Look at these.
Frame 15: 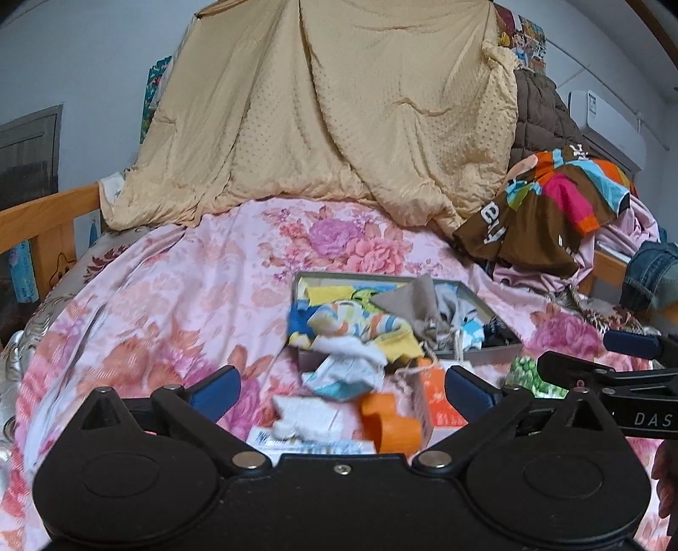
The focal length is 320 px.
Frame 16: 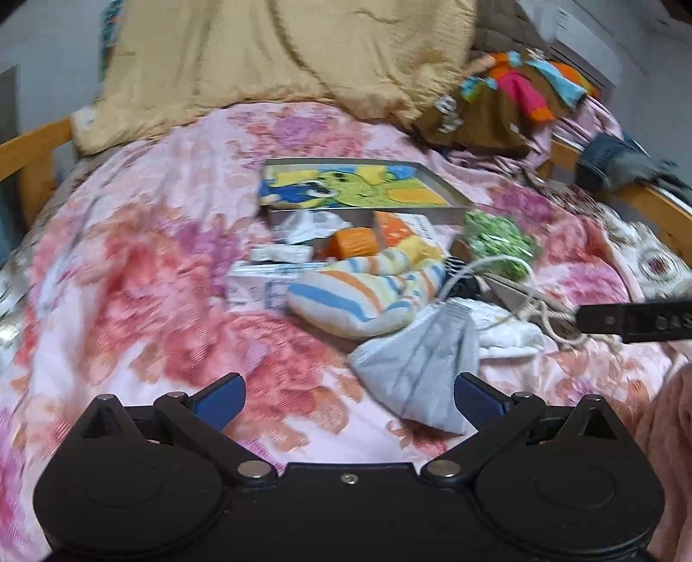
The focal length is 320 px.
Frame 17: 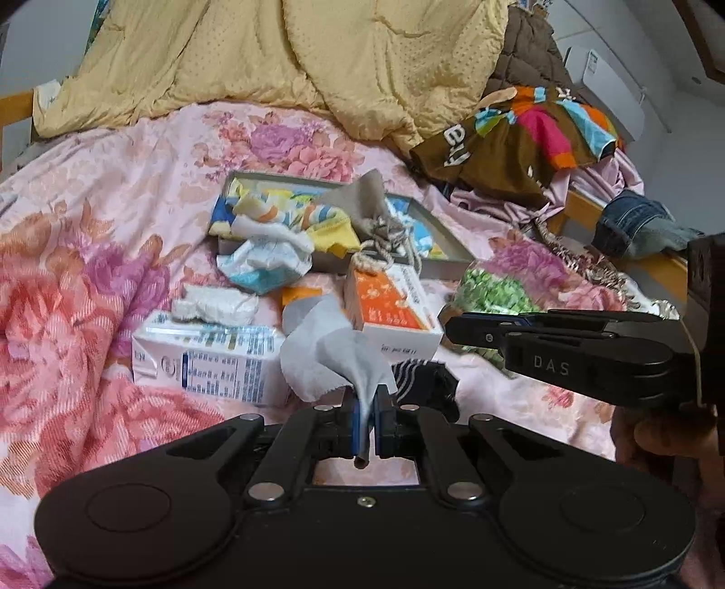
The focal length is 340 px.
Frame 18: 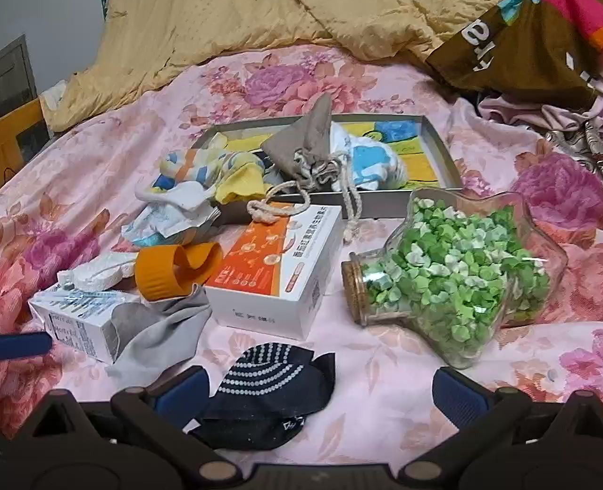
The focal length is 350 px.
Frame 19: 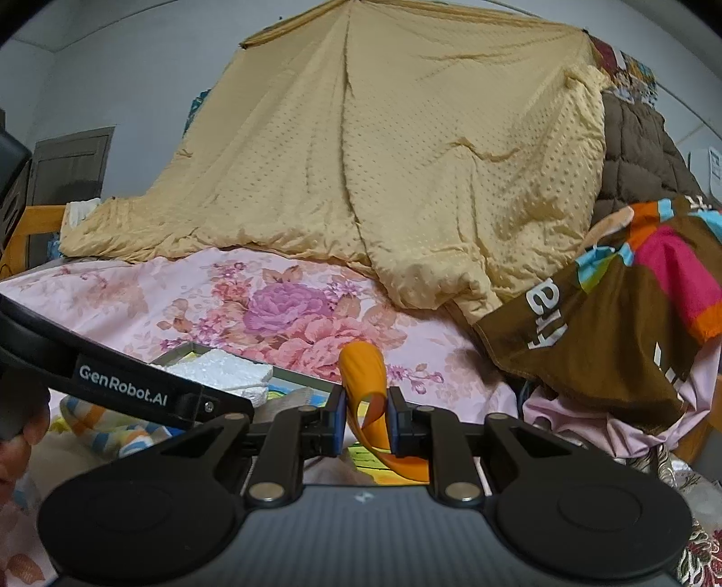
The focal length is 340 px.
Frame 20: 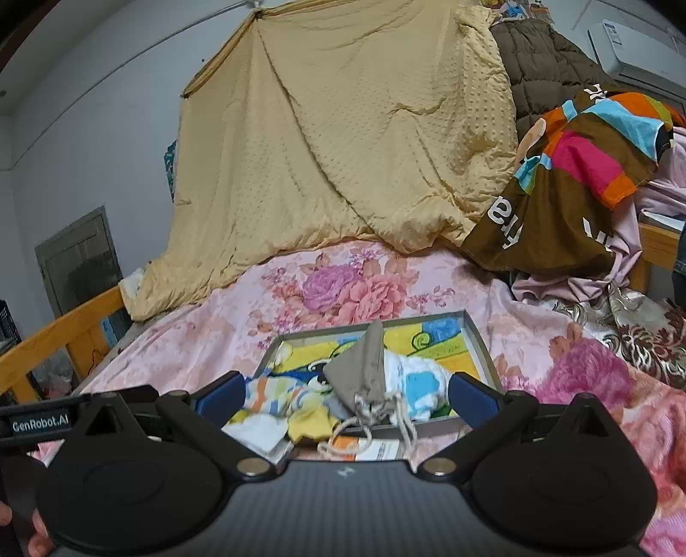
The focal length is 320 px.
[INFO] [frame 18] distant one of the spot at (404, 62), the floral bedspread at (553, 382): the spot at (404, 62)
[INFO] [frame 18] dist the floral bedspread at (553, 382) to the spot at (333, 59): 68.2 centimetres
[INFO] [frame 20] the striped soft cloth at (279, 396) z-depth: 38.7 centimetres
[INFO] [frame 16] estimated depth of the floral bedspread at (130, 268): 23.7 centimetres
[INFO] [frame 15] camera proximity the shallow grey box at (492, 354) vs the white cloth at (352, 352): the white cloth
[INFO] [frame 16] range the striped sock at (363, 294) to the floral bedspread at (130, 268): 20.7 centimetres
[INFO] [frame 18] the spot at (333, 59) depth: 65.4 centimetres
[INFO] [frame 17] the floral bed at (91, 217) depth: 25.0 centimetres
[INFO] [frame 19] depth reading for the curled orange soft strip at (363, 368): 14.1 centimetres
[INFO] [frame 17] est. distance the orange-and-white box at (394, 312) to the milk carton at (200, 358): 17.7 centimetres
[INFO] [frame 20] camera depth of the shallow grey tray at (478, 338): 45.9 centimetres
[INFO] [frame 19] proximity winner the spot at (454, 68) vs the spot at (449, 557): the spot at (449, 557)
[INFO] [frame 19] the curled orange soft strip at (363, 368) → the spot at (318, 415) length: 4.2 centimetres
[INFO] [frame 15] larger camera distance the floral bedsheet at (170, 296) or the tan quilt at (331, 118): the tan quilt
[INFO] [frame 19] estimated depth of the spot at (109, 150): 106.5 centimetres
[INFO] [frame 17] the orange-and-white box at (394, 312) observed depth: 31.1 centimetres
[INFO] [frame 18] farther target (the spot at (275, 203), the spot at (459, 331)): the spot at (275, 203)
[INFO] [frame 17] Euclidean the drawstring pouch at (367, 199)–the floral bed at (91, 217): 34.3 centimetres
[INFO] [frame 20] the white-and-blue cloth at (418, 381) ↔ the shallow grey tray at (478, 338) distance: 15.8 centimetres
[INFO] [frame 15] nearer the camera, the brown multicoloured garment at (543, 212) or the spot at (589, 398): the spot at (589, 398)
